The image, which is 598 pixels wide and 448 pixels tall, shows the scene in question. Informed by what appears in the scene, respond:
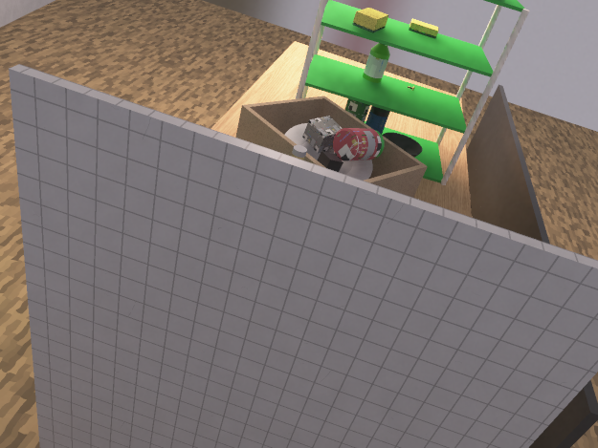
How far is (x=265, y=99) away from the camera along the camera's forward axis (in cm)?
183.1

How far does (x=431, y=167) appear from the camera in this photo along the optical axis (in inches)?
67.07

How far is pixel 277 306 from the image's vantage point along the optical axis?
760 mm

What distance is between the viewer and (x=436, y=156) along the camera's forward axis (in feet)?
5.861

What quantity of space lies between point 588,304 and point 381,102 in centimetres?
103.5

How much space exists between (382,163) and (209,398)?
78.7 centimetres

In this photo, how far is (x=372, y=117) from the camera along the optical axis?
1728 mm

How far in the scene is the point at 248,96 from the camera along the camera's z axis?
182.1 centimetres

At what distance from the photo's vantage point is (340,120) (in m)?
1.496

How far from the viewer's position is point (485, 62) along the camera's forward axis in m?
1.526

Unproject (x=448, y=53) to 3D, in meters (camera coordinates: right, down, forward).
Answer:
(0.431, -0.495, 1.506)

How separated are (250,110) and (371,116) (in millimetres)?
542

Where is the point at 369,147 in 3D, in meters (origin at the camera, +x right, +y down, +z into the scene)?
(0.179, -0.193, 1.318)

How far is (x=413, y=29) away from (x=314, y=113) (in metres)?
0.418

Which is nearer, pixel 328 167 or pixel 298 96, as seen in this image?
pixel 328 167

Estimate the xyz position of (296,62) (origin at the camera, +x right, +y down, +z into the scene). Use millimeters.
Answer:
(-12, -683, 2214)

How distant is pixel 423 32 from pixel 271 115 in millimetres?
572

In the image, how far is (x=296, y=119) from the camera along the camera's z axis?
1496 millimetres

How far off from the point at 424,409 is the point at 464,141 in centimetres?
96.5
